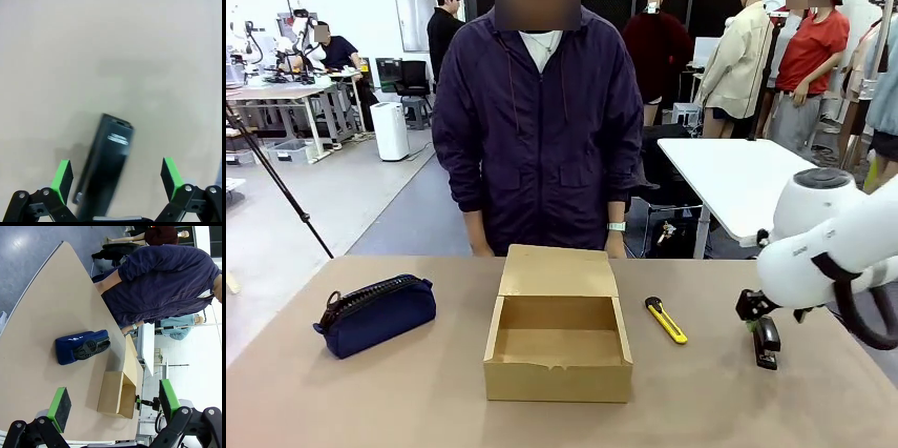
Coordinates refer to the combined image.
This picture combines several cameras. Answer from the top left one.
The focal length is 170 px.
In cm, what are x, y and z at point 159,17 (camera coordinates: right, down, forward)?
(5.7, -11.2, 17.4)

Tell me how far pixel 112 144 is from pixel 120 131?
0.54 inches

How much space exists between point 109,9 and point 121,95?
0.100 metres

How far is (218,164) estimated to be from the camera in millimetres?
213

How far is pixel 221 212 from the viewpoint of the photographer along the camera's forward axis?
68 millimetres

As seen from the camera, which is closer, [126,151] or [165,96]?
[126,151]

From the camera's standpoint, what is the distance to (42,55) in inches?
6.42

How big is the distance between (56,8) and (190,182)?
27.5cm

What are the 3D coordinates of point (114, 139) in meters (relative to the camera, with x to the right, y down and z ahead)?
(0.003, 0.025, 0.147)

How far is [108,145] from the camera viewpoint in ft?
0.477

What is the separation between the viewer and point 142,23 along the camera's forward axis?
0.172 metres

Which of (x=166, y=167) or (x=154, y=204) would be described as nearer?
(x=166, y=167)

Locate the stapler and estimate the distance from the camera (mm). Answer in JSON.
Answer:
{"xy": [106, 167], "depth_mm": 144}

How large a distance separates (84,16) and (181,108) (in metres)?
0.155

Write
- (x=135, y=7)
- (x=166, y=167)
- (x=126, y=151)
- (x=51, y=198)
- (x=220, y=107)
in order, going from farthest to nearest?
(x=220, y=107)
(x=135, y=7)
(x=126, y=151)
(x=166, y=167)
(x=51, y=198)

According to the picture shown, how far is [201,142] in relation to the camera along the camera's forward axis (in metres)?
0.201

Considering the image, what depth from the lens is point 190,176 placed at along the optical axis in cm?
20.6

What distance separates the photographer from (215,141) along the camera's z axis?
204 mm
